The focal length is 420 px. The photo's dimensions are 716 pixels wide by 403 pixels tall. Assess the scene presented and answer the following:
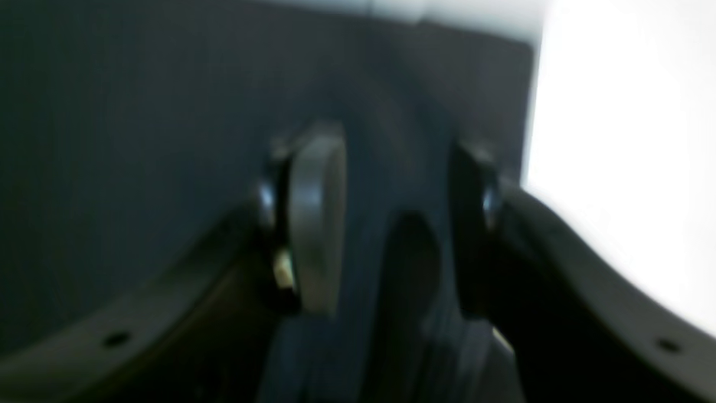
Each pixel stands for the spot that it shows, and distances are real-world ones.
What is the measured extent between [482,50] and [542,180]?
0.06m

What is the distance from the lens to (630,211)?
0.17 m

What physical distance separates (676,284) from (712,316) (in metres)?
0.02

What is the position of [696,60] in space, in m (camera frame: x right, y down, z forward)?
(0.143, -0.060, 0.163)

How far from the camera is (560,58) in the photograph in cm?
18.0

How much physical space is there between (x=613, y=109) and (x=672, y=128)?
2.5 centimetres

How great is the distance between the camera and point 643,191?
168 millimetres

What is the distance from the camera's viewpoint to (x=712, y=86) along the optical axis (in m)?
0.16

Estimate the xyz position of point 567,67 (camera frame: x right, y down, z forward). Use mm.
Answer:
(93, -60, 179)

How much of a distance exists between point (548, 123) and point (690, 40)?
2.63 inches

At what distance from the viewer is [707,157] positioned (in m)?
0.16

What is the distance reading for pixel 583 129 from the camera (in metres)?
0.18

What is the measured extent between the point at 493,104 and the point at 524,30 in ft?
0.13

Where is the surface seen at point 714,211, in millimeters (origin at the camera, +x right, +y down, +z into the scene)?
(146, 4, 159)

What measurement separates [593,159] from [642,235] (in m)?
0.04

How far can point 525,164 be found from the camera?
0.18 metres

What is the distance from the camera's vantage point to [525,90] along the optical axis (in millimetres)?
178

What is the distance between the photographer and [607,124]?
17.3 cm
